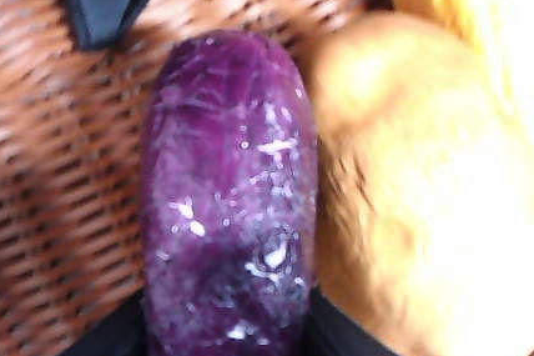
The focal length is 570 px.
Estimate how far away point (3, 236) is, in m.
0.172
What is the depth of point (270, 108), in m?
0.092
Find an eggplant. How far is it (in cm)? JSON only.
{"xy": [227, 234], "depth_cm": 9.0}
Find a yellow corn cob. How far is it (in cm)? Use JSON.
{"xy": [527, 46], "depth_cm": 15.2}
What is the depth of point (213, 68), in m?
0.093
